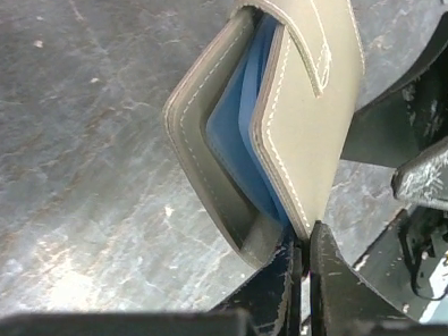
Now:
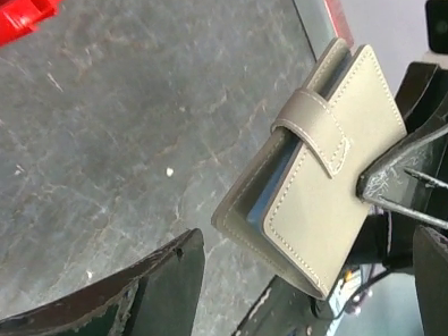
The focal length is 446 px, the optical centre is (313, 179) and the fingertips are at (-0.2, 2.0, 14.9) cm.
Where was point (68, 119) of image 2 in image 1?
[157, 26]
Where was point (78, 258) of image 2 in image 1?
[157, 190]
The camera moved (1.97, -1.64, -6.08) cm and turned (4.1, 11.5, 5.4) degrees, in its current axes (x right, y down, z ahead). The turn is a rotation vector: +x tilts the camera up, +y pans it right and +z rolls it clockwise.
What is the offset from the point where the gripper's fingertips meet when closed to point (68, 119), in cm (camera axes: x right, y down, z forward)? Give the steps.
Match in image 1: (157, 26)
Lens distortion: small
With the camera's turn undone = (157, 26) rotated by (-4.1, -11.5, -5.4) degrees = (38, 68)
Disparity in y = 68 − 119 = -51 px
Pixels from centre = 68 − 179 = -111 px
Depth = (focal length × move down − pixels from centre × move ahead) ÷ disparity = (446 × (-1.64) − (-111) × (-6.08)) ÷ (-51) = (-731.44 − 674.88) ÷ (-51) = -1406.32 ÷ (-51) = 27.6 cm
Right of the camera = (x − centre x) × depth ÷ focal length = (68 − 313) × 27.6 ÷ 446 = -15.2 cm
Down from the camera = (y − centre y) × depth ÷ focal length = (119 − 179) × 27.6 ÷ 446 = -3.7 cm
Offset = (right, down, depth) − fingertips = (-15.2, -3.7, 27.6) − (-0.2, 2.0, 14.9) = (-15.0, -5.7, 12.7) cm
Would the fingertips close on that exact spot? no
